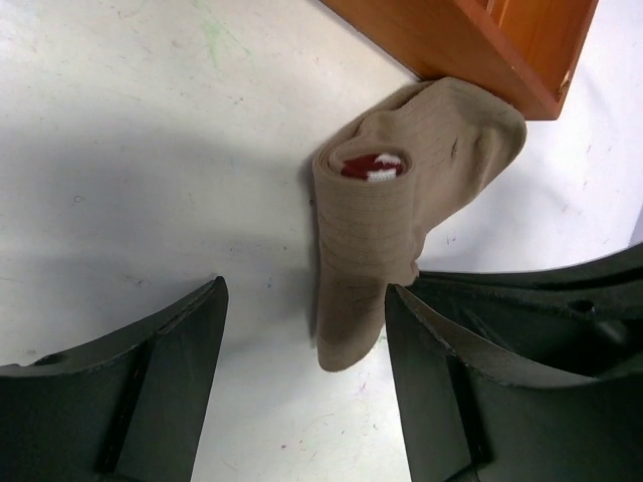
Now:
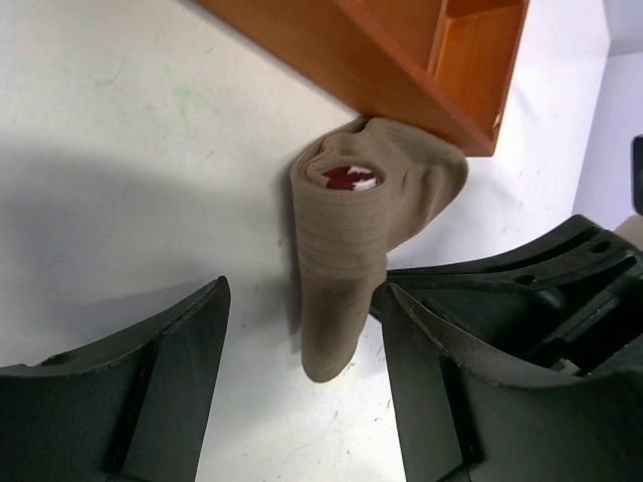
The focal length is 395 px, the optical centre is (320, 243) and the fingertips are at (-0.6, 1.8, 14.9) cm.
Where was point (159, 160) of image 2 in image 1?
[184, 103]
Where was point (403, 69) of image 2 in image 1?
[456, 4]
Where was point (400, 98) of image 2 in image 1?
[453, 46]
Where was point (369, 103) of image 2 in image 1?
[418, 54]
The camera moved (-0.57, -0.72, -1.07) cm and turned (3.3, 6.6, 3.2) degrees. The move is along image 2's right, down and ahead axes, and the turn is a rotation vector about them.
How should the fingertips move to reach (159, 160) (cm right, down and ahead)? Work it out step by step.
Match in image 1: (184, 103)
Lens distortion: small
Without the rotation = (184, 103) rotated by (-3.3, -6.6, -3.2) degrees = (126, 131)
Shift in x = 126 − 159 = -33 px
Pixels from centre = 126 − 320 = -194 px
Depth = (focal length × move right − pixels from centre × move ahead) / shift = (395 × (-0.57) − (-194) × (-1.07)) / (-33) = (-225.15 − 207.58) / (-33) = -432.73 / (-33) = 13.1 cm
Right of the camera = (x − centre x) × depth / focal length = (159 − 320) × 13.1 / 395 = -5.3 cm
Down from the camera = (y − centre y) × depth / focal length = (160 − 243) × 13.1 / 395 = -2.8 cm
From the fingertips = (right, down, depth) − fingertips = (-5.3, -2.8, 13.1) − (-0.6, 1.8, 14.9) = (-4.7, -4.6, -1.8) cm
Between the fingers? no
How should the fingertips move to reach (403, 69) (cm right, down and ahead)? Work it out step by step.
Match in image 1: (456, 4)
Lens distortion: small
Without the rotation = (456, 4) rotated by (-3.3, -6.6, -3.2) degrees = (391, 35)
Shift in y = 35 − 69 = -34 px
Pixels from centre = 35 − 243 = -208 px
Depth = (focal length × move down − pixels from centre × move ahead) / shift = (395 × (-0.72) − (-208) × (-1.07)) / (-34) = (-284.4 − 222.56) / (-34) = -506.96 / (-34) = 14.9 cm
Right of the camera = (x − centre x) × depth / focal length = (403 − 320) × 14.9 / 395 = 3.1 cm
Down from the camera = (y − centre y) × depth / focal length = (69 − 243) × 14.9 / 395 = -6.6 cm
From the fingertips = (right, down, depth) − fingertips = (3.1, -6.6, 14.9) − (-0.6, 1.8, 14.9) = (3.7, -8.4, 0.0) cm
Between the fingers? no
